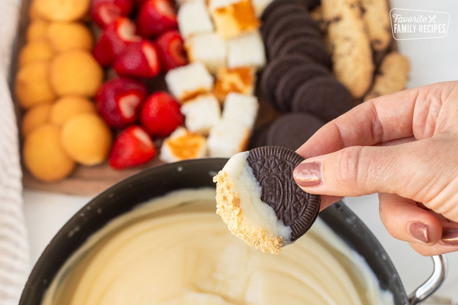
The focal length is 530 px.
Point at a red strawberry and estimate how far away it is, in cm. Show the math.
Location: (120, 101)
Edge pixels: (105, 121), (135, 81)
Apparent size = sqrt((135 - 105)^2 + (121 - 81)^2) = 50 px
Real size ≈ 3.2 cm
Depth = focal length * real size / apparent size = 530 * 3.2 / 50 = 33.9 cm
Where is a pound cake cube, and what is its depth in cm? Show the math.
Location: (183, 146)
Edge pixels: (160, 150), (206, 142)
Apparent size = sqrt((206 - 160)^2 + (150 - 142)^2) = 47 px
Real size ≈ 2.9 cm
Depth = focal length * real size / apparent size = 530 * 2.9 / 47 = 32.7 cm
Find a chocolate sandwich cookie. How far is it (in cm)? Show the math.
Location: (265, 198)
Edge pixels: (237, 153), (292, 241)
Apparent size = sqrt((292 - 237)^2 + (241 - 153)^2) = 104 px
Real size ≈ 4.6 cm
Depth = focal length * real size / apparent size = 530 * 4.6 / 104 = 23.4 cm
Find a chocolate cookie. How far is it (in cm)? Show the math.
Location: (284, 187)
Edge pixels: (261, 147), (307, 230)
Apparent size = sqrt((307 - 261)^2 + (230 - 147)^2) = 95 px
Real size ≈ 4.3 cm
Depth = focal length * real size / apparent size = 530 * 4.3 / 95 = 24.0 cm
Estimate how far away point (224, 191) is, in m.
0.24
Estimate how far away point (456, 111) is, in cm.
23.9
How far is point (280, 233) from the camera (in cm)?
23.7
